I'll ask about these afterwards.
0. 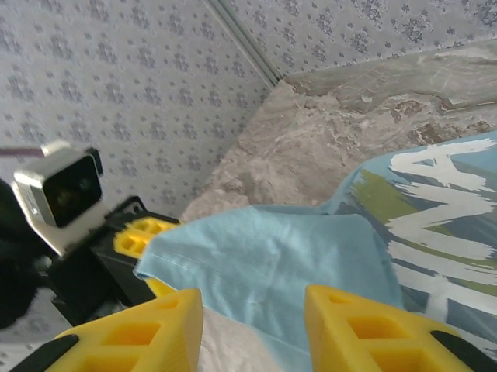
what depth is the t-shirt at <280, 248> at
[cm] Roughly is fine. approx. 19 centimeters
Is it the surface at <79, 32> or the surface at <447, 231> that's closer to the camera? the surface at <447, 231>
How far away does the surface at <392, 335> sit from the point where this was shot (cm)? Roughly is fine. approx. 7 centimeters
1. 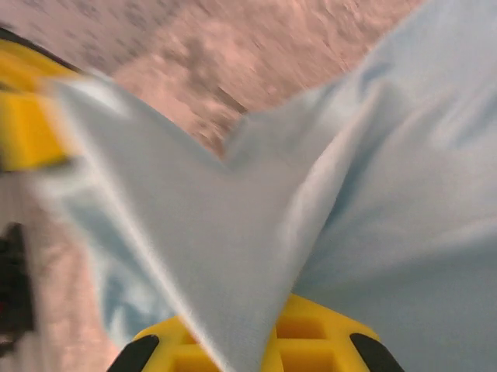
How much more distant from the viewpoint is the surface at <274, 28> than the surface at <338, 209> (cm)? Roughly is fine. approx. 19 centimeters
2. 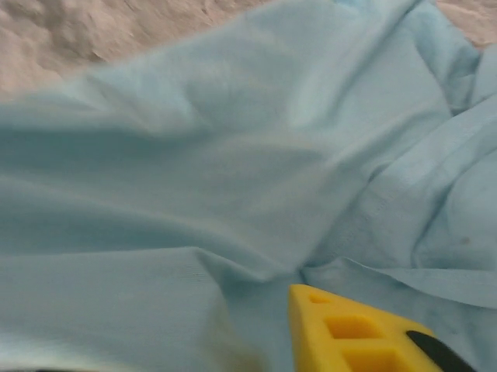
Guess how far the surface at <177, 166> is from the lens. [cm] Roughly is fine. approx. 24 centimeters
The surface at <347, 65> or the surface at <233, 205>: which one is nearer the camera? the surface at <233, 205>
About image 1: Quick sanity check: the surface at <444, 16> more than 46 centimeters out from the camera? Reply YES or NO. NO
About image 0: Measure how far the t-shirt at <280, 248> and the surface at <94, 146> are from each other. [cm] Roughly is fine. approx. 63 centimeters
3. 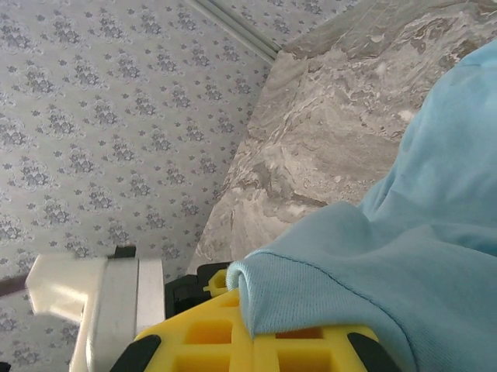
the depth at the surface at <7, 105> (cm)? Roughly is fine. approx. 57 centimeters
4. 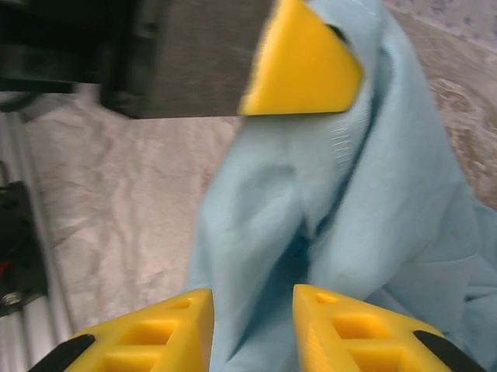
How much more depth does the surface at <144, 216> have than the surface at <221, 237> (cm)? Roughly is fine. approx. 27 centimeters
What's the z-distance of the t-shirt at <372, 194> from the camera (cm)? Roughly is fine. approx. 11 centimeters
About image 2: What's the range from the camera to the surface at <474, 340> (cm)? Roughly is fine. approx. 18 centimeters
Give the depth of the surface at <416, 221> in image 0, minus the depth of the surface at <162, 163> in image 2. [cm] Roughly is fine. 12 centimeters
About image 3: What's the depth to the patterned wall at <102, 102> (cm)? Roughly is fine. approx. 65 centimeters
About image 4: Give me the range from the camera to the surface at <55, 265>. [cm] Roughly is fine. approx. 37 centimeters
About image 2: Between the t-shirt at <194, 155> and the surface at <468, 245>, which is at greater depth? the t-shirt at <194, 155>
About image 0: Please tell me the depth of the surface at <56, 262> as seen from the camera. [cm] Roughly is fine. approx. 20 centimeters
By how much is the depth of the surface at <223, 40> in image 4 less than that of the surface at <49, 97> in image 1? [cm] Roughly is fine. 4 centimeters
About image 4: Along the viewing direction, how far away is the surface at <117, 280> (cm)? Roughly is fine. approx. 35 centimeters
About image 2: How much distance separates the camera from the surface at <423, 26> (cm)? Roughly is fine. approx. 29 centimeters
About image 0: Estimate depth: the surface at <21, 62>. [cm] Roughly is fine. approx. 59 centimeters
